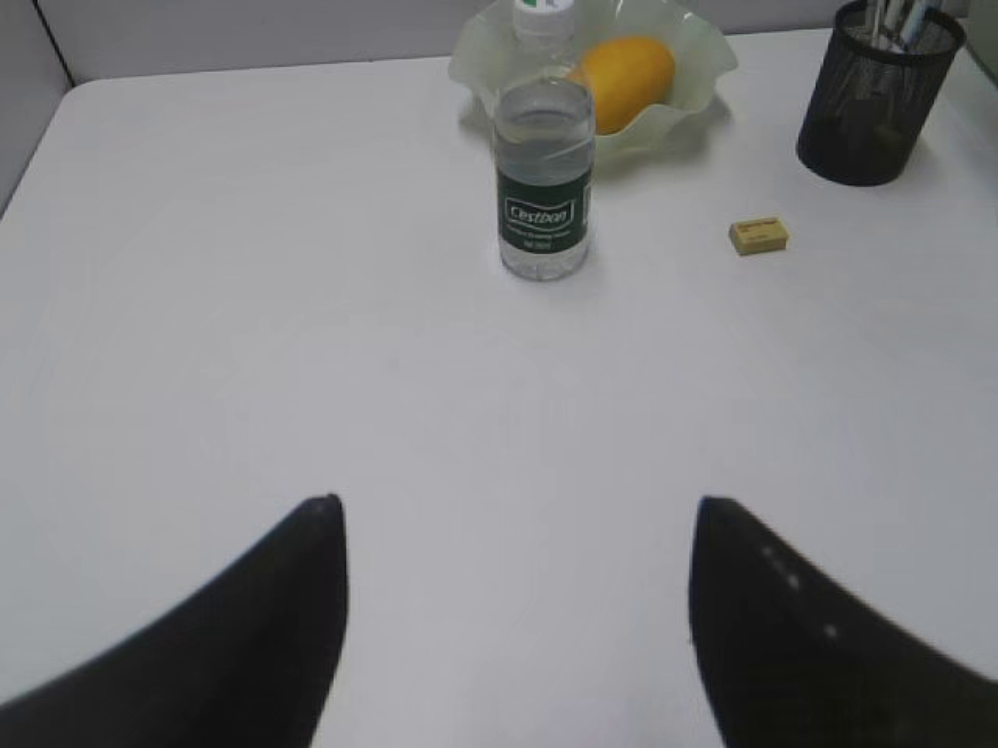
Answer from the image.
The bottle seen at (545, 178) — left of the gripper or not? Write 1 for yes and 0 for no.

0

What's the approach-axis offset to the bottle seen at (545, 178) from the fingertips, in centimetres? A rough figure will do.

33 centimetres

